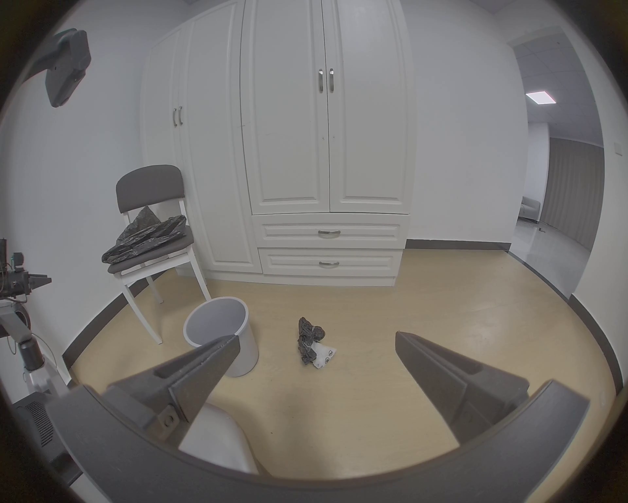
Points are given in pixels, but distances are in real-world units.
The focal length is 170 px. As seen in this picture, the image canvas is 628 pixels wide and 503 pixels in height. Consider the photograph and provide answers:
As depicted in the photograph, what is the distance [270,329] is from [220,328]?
223 millimetres

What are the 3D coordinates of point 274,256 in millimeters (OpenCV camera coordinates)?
(-220, 27, 944)

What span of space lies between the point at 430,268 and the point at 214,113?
165.3cm

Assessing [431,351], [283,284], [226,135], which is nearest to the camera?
[431,351]

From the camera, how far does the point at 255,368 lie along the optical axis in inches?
21.69

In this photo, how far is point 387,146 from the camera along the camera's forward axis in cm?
63.5

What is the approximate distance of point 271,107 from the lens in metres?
0.60

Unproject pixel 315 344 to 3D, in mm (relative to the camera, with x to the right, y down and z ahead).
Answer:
(4, 319, 546)

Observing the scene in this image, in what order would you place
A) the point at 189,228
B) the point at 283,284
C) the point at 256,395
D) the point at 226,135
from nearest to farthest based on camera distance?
the point at 256,395 → the point at 226,135 → the point at 189,228 → the point at 283,284

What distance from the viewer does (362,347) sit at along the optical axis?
62.5 centimetres

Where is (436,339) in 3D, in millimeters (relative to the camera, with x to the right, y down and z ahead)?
(545, 387, 605)

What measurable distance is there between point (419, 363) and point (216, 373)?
98mm

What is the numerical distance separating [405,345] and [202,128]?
3.539ft

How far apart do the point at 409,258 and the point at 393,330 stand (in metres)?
0.76

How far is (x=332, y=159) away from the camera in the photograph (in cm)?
69.0

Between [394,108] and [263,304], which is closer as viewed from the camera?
[394,108]

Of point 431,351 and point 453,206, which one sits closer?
point 431,351

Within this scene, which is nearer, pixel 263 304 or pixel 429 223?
pixel 263 304

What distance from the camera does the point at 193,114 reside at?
61.0 cm

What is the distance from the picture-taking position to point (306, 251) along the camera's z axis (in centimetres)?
90.5

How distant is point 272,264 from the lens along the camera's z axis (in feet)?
3.18

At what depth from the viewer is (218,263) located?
1.02 meters

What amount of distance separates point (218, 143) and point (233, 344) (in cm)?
94.5
